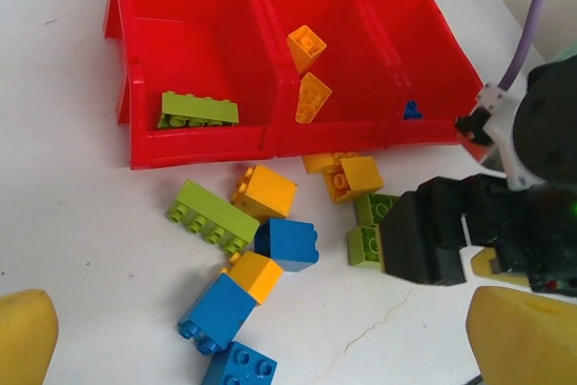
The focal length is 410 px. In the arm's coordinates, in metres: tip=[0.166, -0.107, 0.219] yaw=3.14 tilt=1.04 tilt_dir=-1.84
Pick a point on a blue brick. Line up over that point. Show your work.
Blue brick: pixel (214, 319)
Going straight down, the gripper lands at: (130, 367)
Gap right in the image ≈ 0.045 m
Gap up in the image ≈ 0.027 m
Image right, in the arm's axes = (cos(yaw), sin(yaw)) = (cos(3.14), sin(3.14)) = (-1.000, 0.002)
Image up, in the arm's axes = (-sin(yaw), cos(yaw)) = (-0.002, -1.000)
Move = gap right × image right + gap up × image up = 0.045 × (-1.000, 0.002) + 0.027 × (-0.002, -1.000) = (-0.045, -0.027) m
Goal = tip + move = (0.166, -0.107) + (-0.045, -0.027) = (0.121, -0.134) m
Length of the move = √((-0.045)² + (-0.027)²) = 0.052 m
Already lined up (within 0.02 m)? 0.052 ≥ 0.02, so no
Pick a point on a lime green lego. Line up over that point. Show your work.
Lime green lego: pixel (224, 225)
Going straight down, the gripper lands at: (130, 367)
Gap right in the image ≈ 0.049 m
Gap up in the image ≈ 0.091 m
Image right, in the arm's axes = (cos(yaw), sin(yaw)) = (cos(3.14), sin(3.14)) = (-1.000, 0.002)
Image up, in the arm's axes = (-sin(yaw), cos(yaw)) = (-0.002, -1.000)
Move = gap right × image right + gap up × image up = 0.049 × (-1.000, 0.002) + 0.091 × (-0.002, -1.000) = (-0.049, -0.091) m
Goal = tip + move = (0.166, -0.107) + (-0.049, -0.091) = (0.117, -0.198) m
Length of the move = √((-0.049)² + (-0.091)²) = 0.103 m
Already lined up (within 0.02 m)? 0.103 ≥ 0.02, so no
